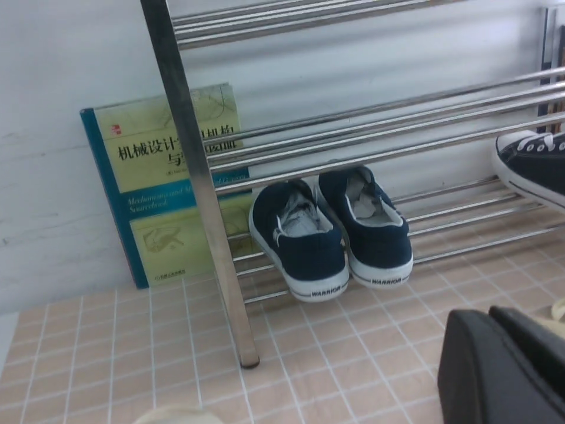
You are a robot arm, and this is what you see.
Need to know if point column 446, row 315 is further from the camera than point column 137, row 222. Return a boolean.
false
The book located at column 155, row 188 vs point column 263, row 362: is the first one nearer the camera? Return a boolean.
false
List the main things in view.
shoes, metal shoe rack, book, tiled floor, wall
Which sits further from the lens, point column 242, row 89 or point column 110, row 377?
point column 242, row 89
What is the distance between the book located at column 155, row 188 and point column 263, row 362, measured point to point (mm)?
approx. 290 mm
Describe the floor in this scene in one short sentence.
The floor is covered in brownish rectangular tiles with pale lines between them.
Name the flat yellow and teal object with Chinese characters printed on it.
a book on mechanical design
